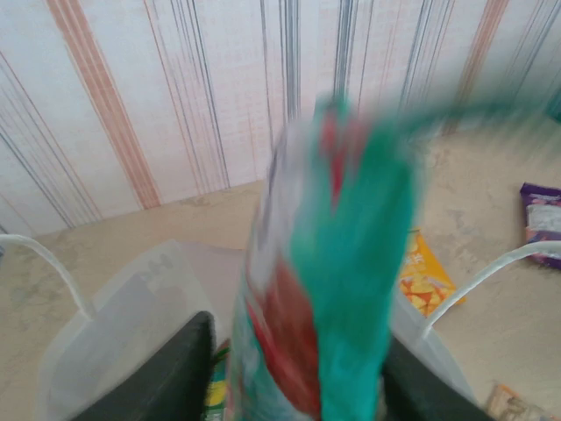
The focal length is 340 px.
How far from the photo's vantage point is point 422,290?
459 mm

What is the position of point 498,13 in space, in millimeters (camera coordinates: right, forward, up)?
(366, 559, 322)

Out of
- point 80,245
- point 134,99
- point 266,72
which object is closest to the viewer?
point 134,99

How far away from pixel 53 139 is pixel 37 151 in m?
0.031

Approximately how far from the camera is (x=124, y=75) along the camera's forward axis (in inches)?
17.63

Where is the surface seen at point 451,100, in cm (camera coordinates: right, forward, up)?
(34.2, 66.3, 21.1)

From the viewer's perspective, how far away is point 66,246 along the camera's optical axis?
1.832 ft

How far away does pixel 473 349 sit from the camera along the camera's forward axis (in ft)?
1.380

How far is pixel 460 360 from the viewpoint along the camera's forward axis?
0.413m

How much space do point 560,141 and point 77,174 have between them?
906 millimetres

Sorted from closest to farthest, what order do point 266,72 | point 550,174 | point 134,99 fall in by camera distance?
1. point 134,99
2. point 266,72
3. point 550,174

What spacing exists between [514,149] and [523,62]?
0.540 feet

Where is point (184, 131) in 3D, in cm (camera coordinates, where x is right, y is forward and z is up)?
(-14.4, 53.0, 12.0)

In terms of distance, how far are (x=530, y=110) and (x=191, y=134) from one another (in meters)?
0.743

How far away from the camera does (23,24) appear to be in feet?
1.245

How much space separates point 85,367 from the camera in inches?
16.73

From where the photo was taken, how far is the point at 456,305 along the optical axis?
46.1 cm

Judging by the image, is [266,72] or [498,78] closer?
[266,72]

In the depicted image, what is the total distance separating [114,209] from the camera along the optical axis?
0.588 m

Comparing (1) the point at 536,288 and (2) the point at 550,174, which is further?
(2) the point at 550,174

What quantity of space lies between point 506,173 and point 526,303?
0.278 m

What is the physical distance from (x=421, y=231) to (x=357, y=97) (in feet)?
0.823

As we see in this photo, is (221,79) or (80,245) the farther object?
(80,245)
